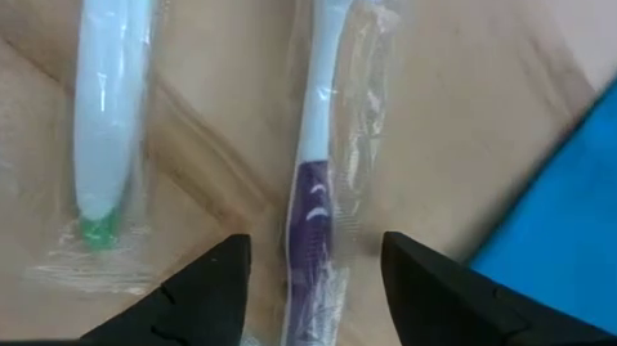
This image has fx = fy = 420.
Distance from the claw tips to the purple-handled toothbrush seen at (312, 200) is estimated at 0.023m.
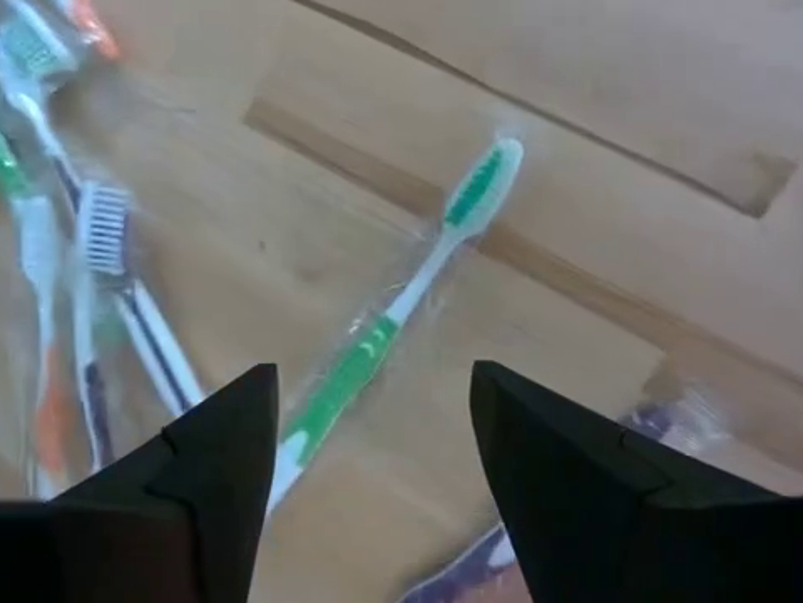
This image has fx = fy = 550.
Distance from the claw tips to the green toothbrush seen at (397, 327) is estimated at 0.072m.
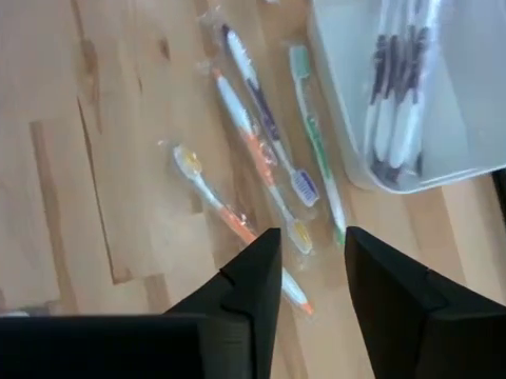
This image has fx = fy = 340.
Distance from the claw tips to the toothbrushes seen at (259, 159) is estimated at 0.204m.
